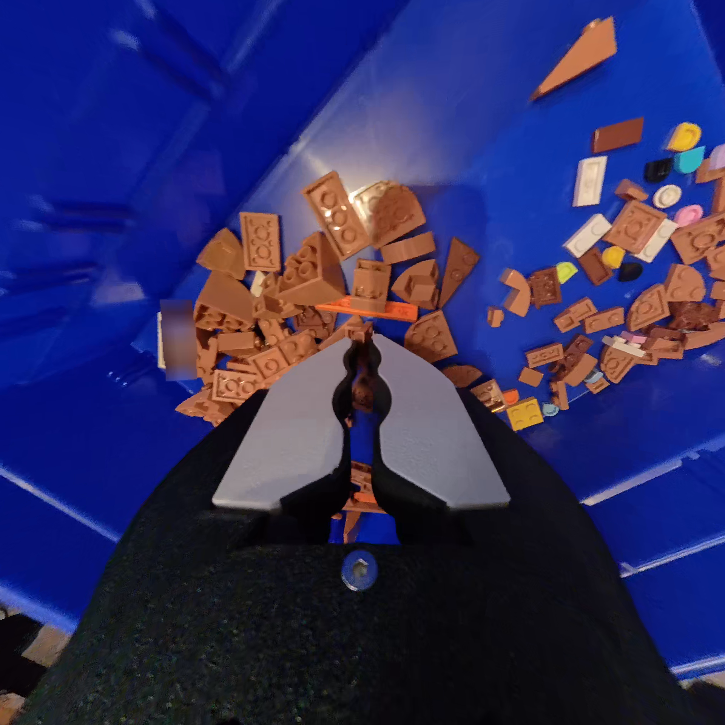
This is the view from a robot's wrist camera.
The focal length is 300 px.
1. i need the depth for the blue bin located at 451,137
I need it in millimetres. Number only.
119
2. Measure the point at 431,686 to the blue bin located at 451,137, straight line. I need it in millimetres. Number only.
154
3. Okay, how far behind the point at 62,722 does the point at 529,486 sit? I need it in millimetres. Number only.
30
4. Of the point at 431,686 and the point at 558,417, which sits deeper in the scene?
point at 558,417
5. Is the point at 582,436 nearer the camera than the point at 1,390, or is it the reverse?
point at 1,390
6. Length of the straight line joining the point at 228,33 and the point at 529,486? I need it in millimetres. Number only.
122
7. Estimate the camera's range to the point at 228,33. I need it in millimetres. Number only.
69
8. how far the point at 582,436 from the point at 558,417
I need it in millimetres. Number only.
17
